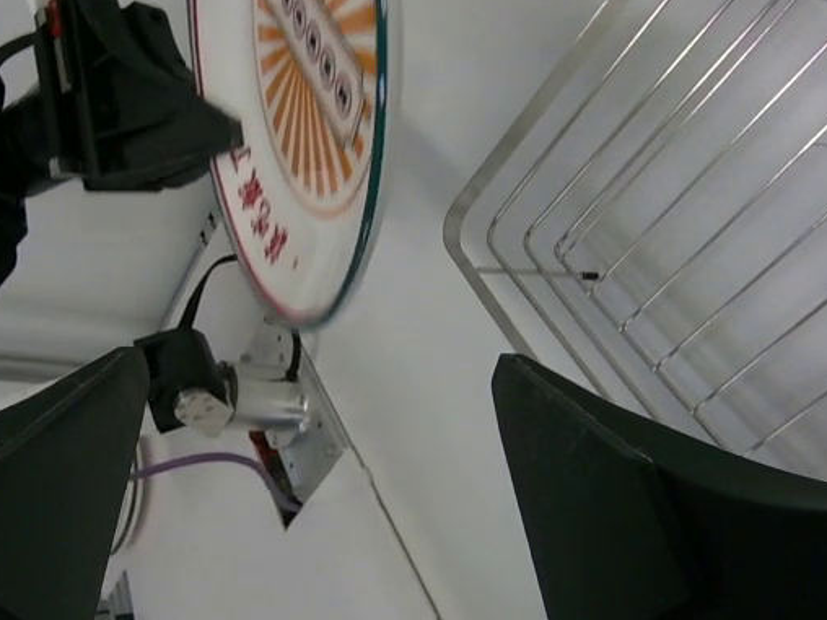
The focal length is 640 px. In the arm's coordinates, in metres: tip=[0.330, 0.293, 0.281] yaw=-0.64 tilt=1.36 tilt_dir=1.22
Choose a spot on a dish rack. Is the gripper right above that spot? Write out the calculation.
Dish rack: pixel (650, 210)
Spot straight below the gripper: (786, 442)
Offset right in the image: about -0.040 m
Offset up in the image: about 0.142 m
Image right, in the arm's axes = (cos(yaw), sin(yaw)) = (cos(-0.64), sin(-0.64)) = (0.802, -0.597)
Image up, in the arm's axes = (-sin(yaw), cos(yaw)) = (0.597, 0.802)
Move = offset right * image right + offset up * image up = -0.040 * (0.802, -0.597) + 0.142 * (0.597, 0.802) = (0.053, 0.138) m
Goal = tip + move = (0.330, 0.293) + (0.053, 0.138) = (0.383, 0.431) m
Length of the move = sqrt(0.053^2 + 0.138^2) = 0.148 m
Lined up (within 0.02 m)? 0.148 >= 0.02, so no
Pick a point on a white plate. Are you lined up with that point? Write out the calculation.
White plate: pixel (295, 23)
Spot straight below the gripper: (786, 442)
Offset right in the image: about -0.036 m
Offset up in the image: about 0.138 m
Image right, in the arm's axes = (cos(yaw), sin(yaw)) = (cos(-0.64), sin(-0.64)) = (0.802, -0.597)
Image up, in the arm's axes = (-sin(yaw), cos(yaw)) = (0.597, 0.802)
Move = offset right * image right + offset up * image up = -0.036 * (0.802, -0.597) + 0.138 * (0.597, 0.802) = (0.054, 0.132) m
Goal = tip + move = (0.330, 0.293) + (0.054, 0.132) = (0.384, 0.425) m
Length of the move = sqrt(0.054^2 + 0.132^2) = 0.143 m
Lined up (within 0.02 m)? 0.143 >= 0.02, so no
